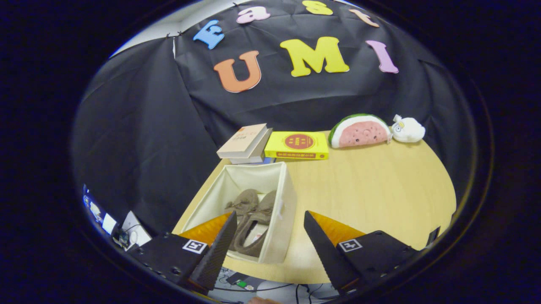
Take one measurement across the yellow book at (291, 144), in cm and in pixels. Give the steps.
Actual size ~ 26.7 cm
Endpoints: (267, 144), (328, 146)
Size in pixels = sqrt((328 - 267)**2 + (146 - 144)**2) = 61 px
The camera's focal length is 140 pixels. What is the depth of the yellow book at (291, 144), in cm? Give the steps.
Depth = focal length * actual size / size in pixels = 140 * 26.7 / 61 = 61.3 cm
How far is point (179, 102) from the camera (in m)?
0.770
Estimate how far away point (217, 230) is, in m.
0.098
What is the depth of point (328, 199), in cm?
37.9
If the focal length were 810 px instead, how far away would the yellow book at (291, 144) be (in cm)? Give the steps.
Depth = focal length * actual size / size in pixels = 810 * 26.7 / 61 = 354.5 cm
